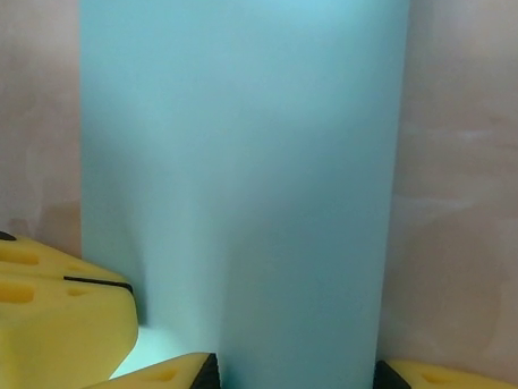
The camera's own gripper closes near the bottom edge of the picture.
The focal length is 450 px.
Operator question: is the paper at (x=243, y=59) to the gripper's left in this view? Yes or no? yes
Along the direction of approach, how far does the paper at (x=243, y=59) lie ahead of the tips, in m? approx. 0.025 meters
